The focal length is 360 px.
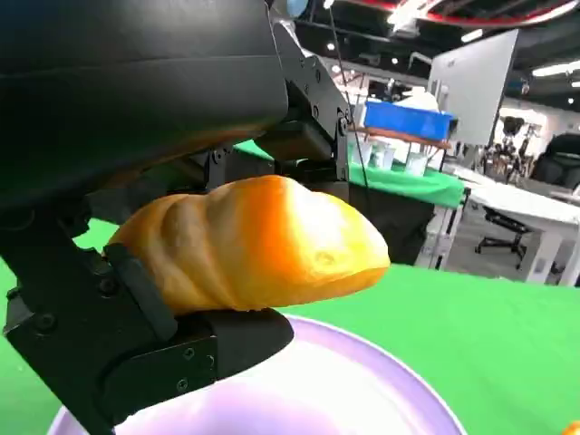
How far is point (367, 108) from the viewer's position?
917mm

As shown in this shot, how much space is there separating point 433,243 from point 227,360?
871 millimetres

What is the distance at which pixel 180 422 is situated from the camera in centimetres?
18.7

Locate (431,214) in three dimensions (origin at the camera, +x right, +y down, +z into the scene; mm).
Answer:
(332, -11, 864)

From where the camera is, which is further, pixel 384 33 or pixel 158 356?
pixel 384 33

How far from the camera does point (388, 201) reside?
85.3cm

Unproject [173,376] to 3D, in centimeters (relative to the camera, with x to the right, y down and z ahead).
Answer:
(-2.9, 3.7, 8.4)

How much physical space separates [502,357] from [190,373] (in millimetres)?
307

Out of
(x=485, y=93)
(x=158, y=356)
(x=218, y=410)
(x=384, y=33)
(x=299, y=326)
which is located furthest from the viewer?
(x=384, y=33)

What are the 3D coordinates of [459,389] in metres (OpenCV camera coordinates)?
(0.117, 0.122, 0.252)

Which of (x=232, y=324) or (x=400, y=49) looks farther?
(x=400, y=49)

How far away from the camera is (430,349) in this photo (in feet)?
0.977

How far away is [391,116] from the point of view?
2.984ft

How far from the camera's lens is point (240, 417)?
19.8 cm

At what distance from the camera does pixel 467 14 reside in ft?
14.515

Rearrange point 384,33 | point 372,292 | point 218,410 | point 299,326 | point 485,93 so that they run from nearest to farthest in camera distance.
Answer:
1. point 218,410
2. point 299,326
3. point 372,292
4. point 485,93
5. point 384,33

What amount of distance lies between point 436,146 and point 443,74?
2.010 feet

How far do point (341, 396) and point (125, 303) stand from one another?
0.607 ft

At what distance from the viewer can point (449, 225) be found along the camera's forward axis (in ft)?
2.881

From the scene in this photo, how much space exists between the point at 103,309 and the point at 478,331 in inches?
14.00

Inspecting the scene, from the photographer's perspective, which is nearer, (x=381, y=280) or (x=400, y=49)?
(x=381, y=280)

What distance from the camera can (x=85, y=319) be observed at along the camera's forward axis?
7.4 cm

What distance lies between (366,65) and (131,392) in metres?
5.135
